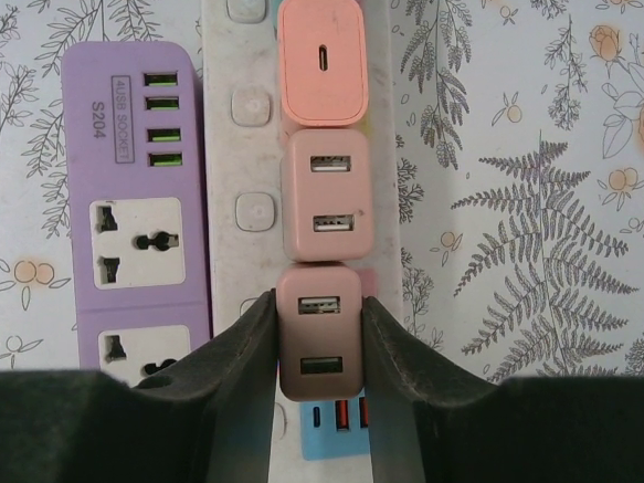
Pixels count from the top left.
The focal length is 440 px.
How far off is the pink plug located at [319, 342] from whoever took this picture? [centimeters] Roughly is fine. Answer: 13 cm
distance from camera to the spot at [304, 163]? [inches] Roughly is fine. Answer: 5 in
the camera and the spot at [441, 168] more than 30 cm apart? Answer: no
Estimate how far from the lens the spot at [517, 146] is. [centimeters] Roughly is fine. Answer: 22 cm
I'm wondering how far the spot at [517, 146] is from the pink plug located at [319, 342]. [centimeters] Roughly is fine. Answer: 16 cm
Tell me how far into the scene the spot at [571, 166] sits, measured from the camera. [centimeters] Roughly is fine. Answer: 22 cm
